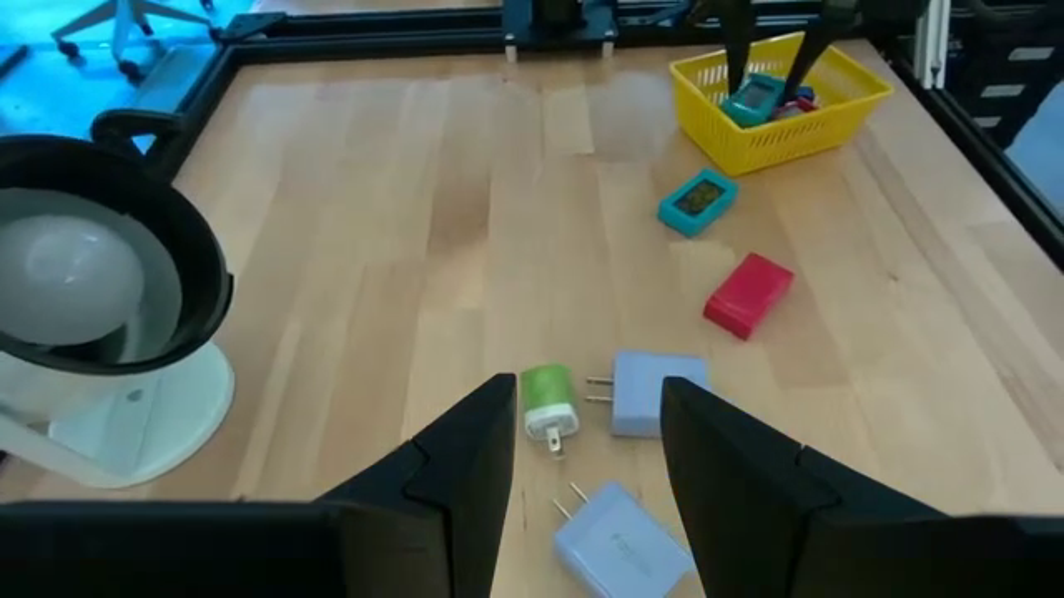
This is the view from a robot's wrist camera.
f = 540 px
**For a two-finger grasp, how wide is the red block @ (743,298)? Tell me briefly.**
Edge to edge, the red block @ (743,298) spans 3.4 cm.

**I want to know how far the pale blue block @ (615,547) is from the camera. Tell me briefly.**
The estimated depth of the pale blue block @ (615,547) from the camera is 25.7 cm.

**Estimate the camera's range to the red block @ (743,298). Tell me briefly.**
The distance between the lens and the red block @ (743,298) is 36.1 cm.

